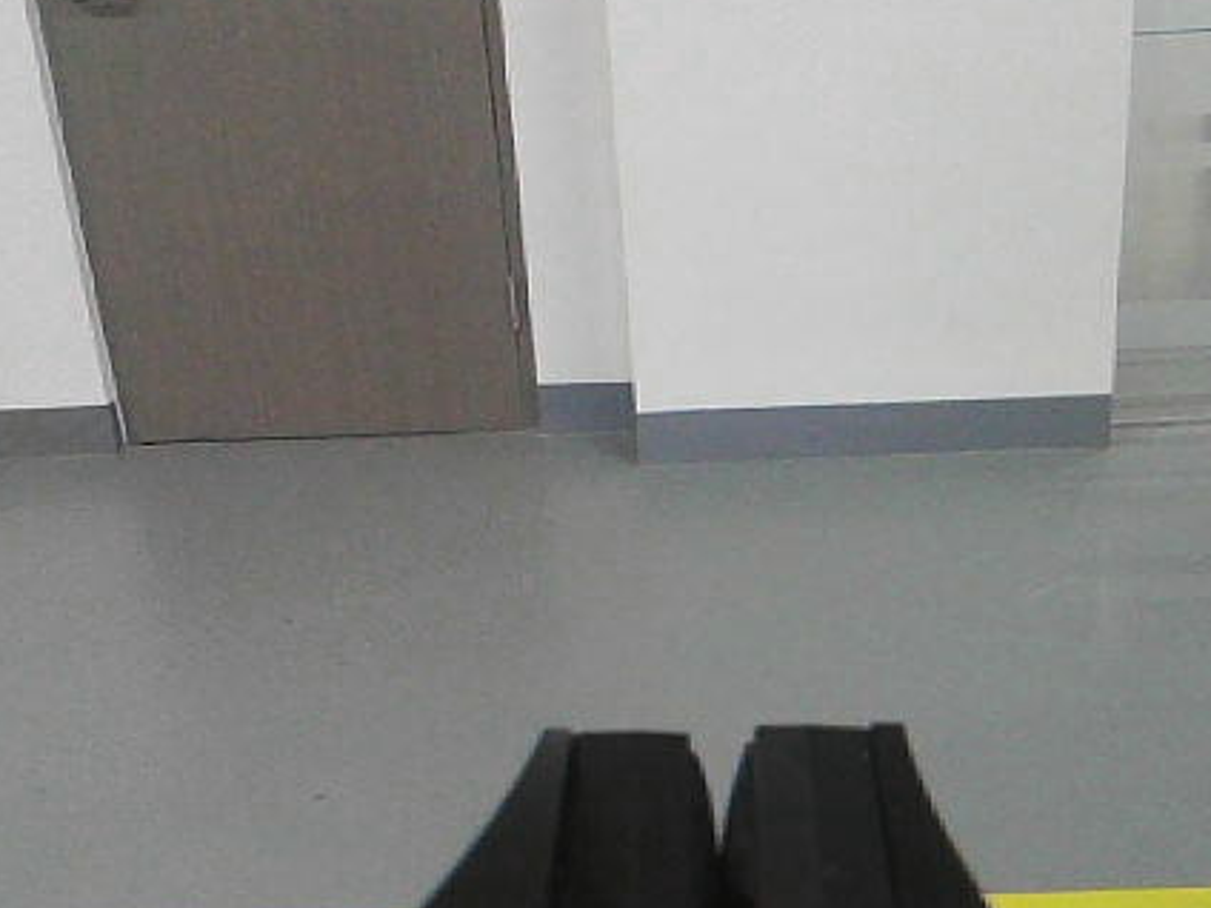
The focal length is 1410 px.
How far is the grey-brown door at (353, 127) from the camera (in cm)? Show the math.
Physical size ≈ 91.5 cm
Opposite edges: (67, 157), (508, 111)
Size in the image = √((508 − 67)² + (157 − 111)²) = 443 px
Depth = focal length × physical size ÷ size in the image = 1410 × 91.5 ÷ 443 = 291.2 cm
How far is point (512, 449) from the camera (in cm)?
300.4
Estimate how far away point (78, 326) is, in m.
3.066
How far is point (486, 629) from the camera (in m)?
2.214
